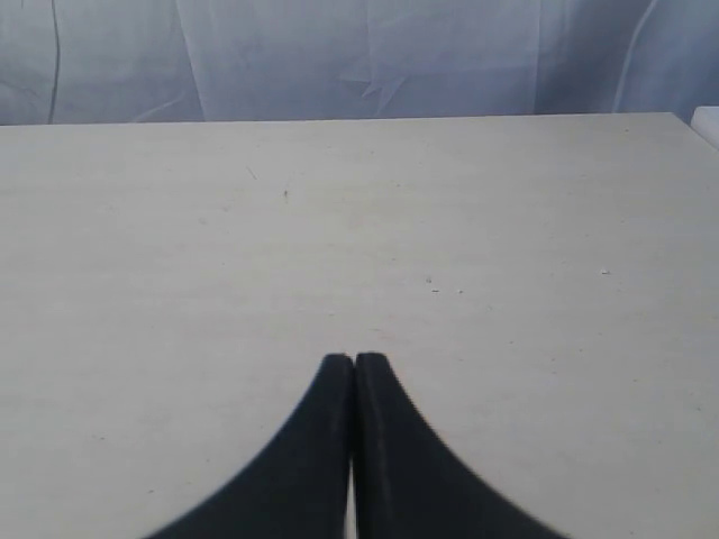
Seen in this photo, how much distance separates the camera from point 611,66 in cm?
74.7

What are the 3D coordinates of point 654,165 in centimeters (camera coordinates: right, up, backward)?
(28.8, 7.9, -54.3)

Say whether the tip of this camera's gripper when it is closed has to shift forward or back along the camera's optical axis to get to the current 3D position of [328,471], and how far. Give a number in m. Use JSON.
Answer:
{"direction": "back", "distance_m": 0.047}

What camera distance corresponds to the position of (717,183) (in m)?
0.511

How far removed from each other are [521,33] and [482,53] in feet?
0.175

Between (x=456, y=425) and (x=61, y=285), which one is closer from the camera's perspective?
(x=456, y=425)

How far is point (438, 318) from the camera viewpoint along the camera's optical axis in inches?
14.59

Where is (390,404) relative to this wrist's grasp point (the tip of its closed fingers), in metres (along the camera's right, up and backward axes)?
(0.006, 0.005, 0.028)

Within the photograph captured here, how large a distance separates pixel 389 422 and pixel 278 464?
0.77 inches

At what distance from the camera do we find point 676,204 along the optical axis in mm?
483

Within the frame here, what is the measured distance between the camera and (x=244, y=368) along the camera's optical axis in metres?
0.338

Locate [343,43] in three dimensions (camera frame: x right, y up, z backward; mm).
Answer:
(-20, 268, -732)

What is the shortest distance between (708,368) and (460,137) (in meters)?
0.348

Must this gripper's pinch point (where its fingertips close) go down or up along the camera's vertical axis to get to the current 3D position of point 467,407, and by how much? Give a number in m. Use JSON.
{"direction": "down", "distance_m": 0.058}

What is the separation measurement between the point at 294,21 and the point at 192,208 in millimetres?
345

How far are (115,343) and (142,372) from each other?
0.036 m

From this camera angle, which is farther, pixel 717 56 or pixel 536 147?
pixel 717 56

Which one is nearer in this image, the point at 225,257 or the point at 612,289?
the point at 612,289

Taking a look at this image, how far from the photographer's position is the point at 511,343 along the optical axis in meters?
0.351

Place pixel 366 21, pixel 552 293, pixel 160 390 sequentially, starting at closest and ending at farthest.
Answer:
pixel 160 390 < pixel 552 293 < pixel 366 21

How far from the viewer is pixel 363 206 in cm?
49.1

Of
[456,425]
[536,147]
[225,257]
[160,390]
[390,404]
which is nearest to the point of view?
[390,404]

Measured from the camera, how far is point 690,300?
1.250ft

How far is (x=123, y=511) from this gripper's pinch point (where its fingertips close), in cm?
20.8

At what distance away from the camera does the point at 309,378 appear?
0.330m

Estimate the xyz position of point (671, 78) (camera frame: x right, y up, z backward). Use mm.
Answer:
(421, 227, -753)

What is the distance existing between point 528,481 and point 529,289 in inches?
5.90
